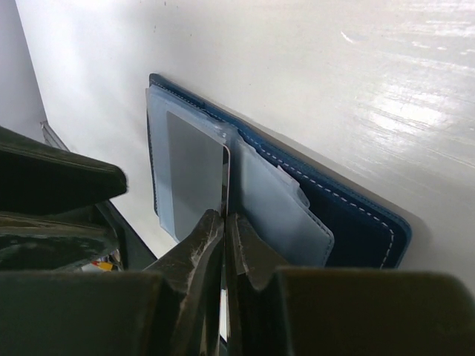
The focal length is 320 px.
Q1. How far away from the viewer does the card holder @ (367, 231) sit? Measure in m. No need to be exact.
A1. 0.10m

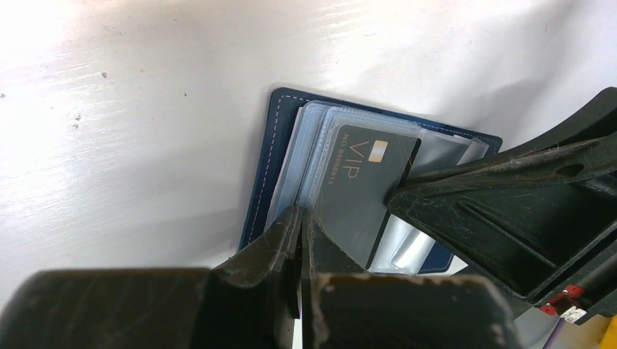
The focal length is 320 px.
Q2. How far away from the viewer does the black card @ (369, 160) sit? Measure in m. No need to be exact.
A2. 0.16m

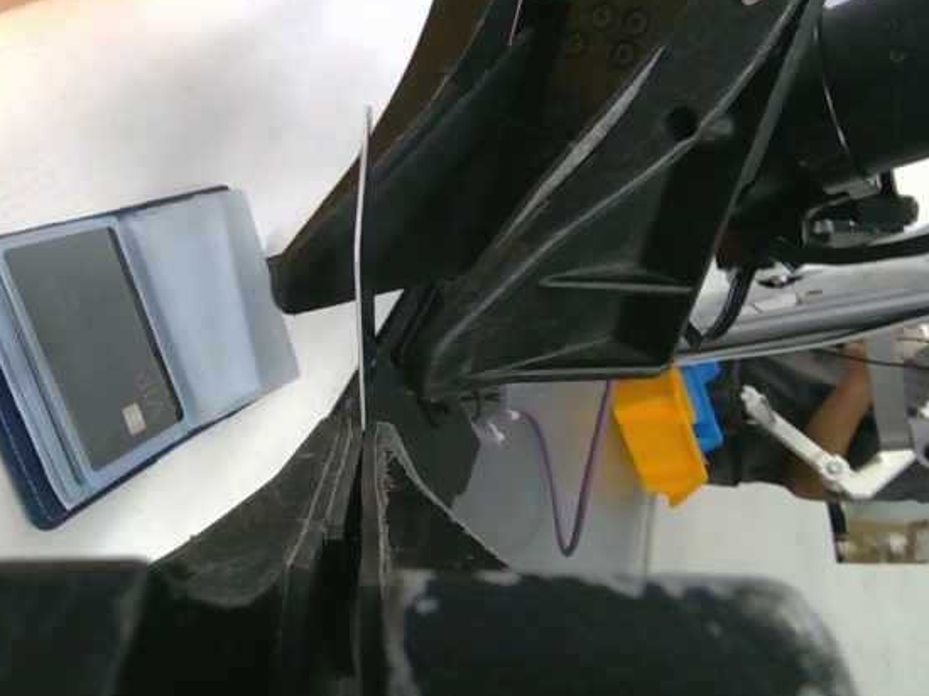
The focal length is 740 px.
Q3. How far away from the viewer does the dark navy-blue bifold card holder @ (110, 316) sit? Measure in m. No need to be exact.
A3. 0.29m

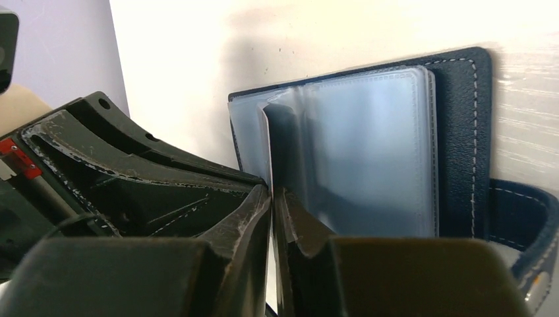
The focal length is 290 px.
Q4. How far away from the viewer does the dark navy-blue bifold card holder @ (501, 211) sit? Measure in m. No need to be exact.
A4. 0.09m

